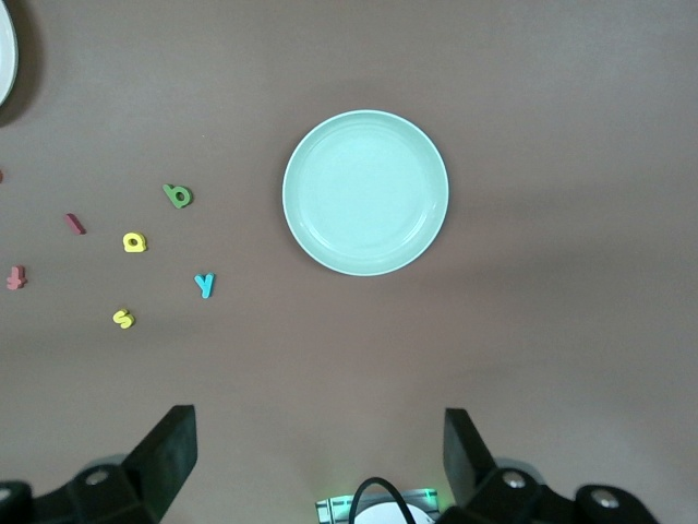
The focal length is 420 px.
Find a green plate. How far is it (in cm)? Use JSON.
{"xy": [366, 191], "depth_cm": 52.5}
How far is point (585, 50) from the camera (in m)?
0.485
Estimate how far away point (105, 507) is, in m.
0.096
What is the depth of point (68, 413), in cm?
62.1
